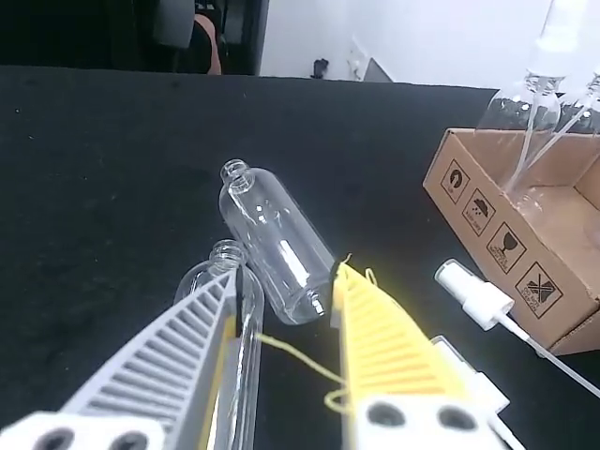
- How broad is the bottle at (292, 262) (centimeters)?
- I'd put it at 3.5 centimeters.
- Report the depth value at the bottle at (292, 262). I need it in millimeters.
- Approximately 212 millimeters.
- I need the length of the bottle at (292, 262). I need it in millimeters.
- About 104 millimeters, I think.
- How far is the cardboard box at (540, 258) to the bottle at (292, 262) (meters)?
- Around 0.138 meters, point to point.
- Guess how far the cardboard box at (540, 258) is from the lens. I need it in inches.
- I'd say 9.3 inches.
